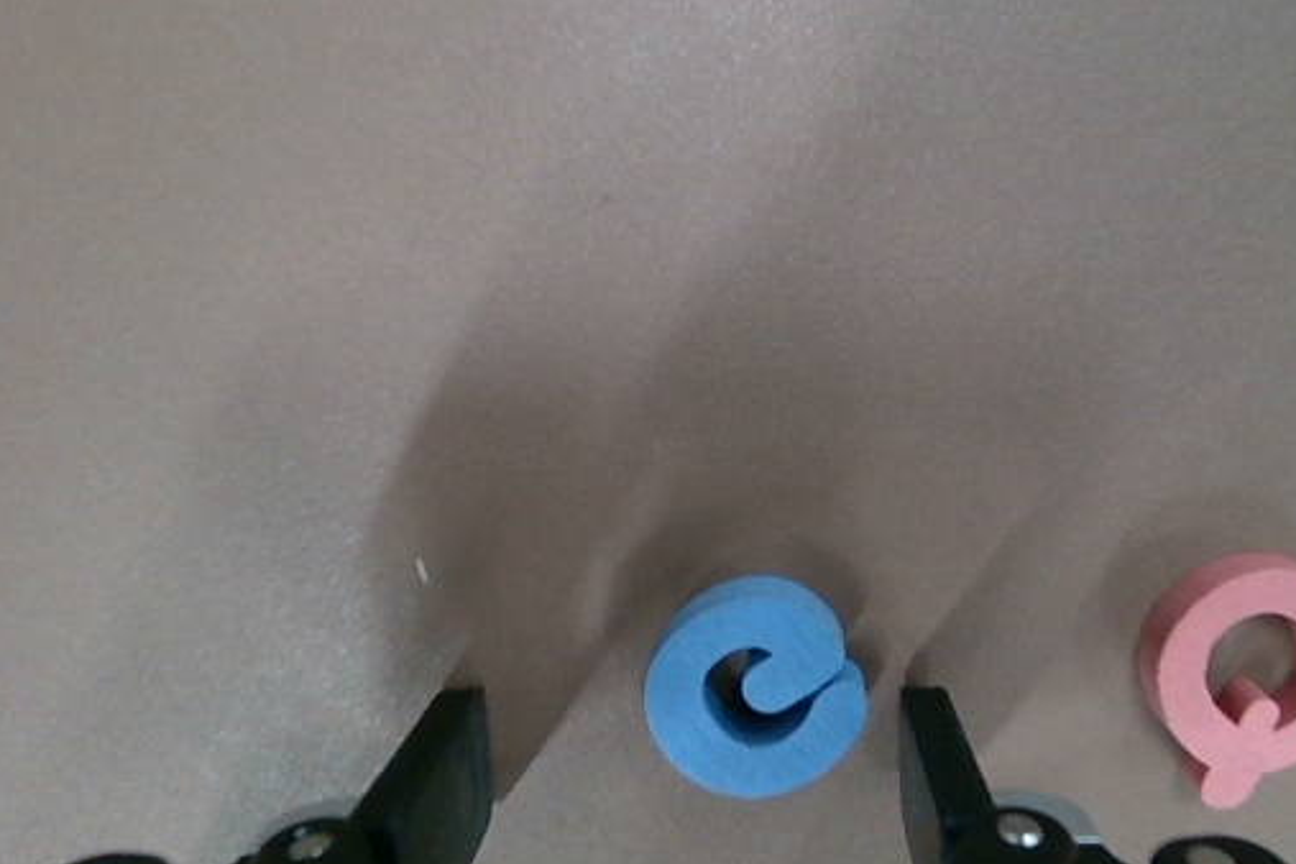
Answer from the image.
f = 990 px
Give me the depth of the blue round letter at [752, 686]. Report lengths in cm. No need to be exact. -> 14
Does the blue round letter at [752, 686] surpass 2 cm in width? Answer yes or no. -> Yes
